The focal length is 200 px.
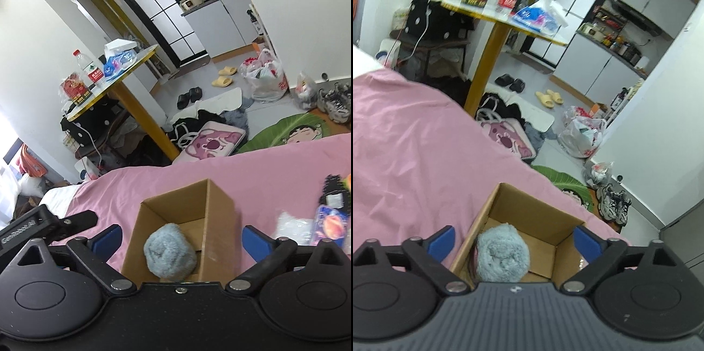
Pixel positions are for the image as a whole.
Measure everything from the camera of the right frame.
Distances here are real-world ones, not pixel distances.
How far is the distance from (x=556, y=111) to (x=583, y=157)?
575 millimetres

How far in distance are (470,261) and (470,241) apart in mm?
46

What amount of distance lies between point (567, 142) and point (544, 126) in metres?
0.233

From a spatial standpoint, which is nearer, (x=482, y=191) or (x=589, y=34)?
(x=482, y=191)

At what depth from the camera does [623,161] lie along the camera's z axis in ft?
4.314

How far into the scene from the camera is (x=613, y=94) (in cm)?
208.4

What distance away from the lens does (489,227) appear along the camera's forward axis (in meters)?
0.335

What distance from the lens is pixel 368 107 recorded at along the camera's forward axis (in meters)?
0.361

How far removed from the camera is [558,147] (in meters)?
1.419

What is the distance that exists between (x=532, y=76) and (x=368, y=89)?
206.9cm

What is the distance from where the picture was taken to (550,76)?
2.402 metres

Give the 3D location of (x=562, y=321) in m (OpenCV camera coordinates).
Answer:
(0.010, 0.040, 0.044)

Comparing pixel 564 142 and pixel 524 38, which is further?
pixel 524 38

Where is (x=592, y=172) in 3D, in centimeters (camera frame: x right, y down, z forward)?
(42.4, -2.2, 128.4)

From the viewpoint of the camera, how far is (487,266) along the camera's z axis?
234 mm

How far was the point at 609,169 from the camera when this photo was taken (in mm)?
1224

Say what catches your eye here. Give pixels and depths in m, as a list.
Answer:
- pink bed cover (382, 162): 0.308 m

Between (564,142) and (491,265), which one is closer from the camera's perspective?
(491,265)
